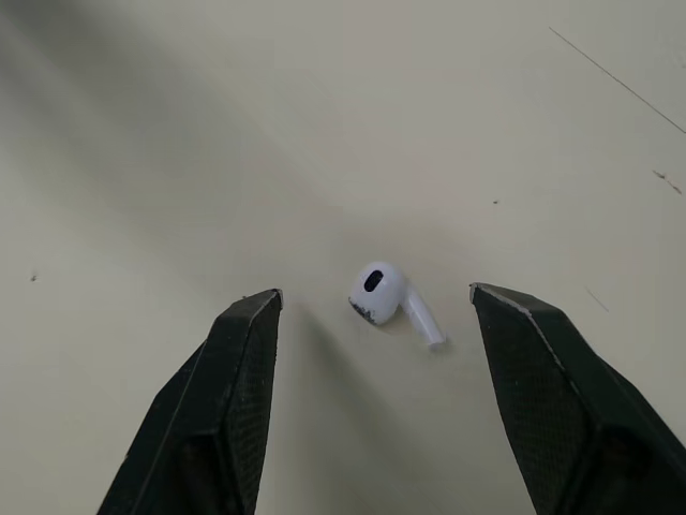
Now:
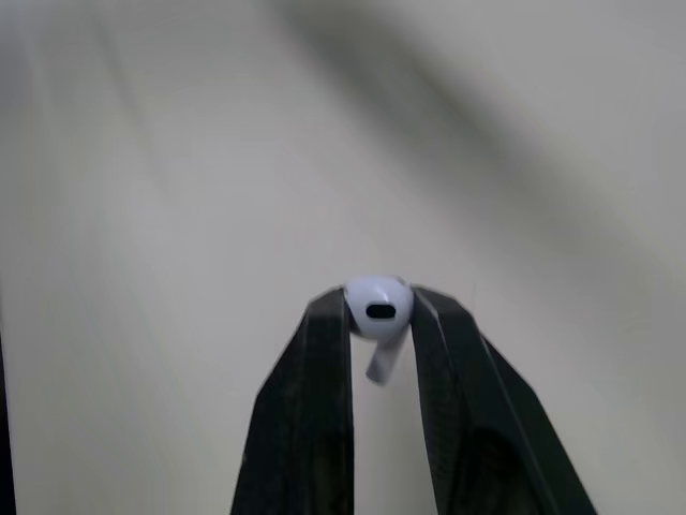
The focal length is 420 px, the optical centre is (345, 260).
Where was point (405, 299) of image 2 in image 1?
moved
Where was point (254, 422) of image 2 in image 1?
on the gripper
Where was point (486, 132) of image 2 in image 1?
[72, 34]
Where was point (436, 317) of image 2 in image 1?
on the gripper
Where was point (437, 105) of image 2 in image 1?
[2, 9]
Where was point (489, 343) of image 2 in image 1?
on the gripper
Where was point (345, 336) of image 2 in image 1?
on the gripper
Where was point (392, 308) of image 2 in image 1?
moved
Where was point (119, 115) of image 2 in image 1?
out of view
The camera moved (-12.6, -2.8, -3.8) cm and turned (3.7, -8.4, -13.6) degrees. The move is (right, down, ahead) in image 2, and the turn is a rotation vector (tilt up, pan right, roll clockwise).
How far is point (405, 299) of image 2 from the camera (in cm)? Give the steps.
Same point in image 1: it moved, so can't triangulate
Estimated depth ≈ 9.3 cm
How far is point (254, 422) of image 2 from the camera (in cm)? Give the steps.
Same point in image 1: it moves with the camera, so can't triangulate
Estimated depth ≈ 6.5 cm
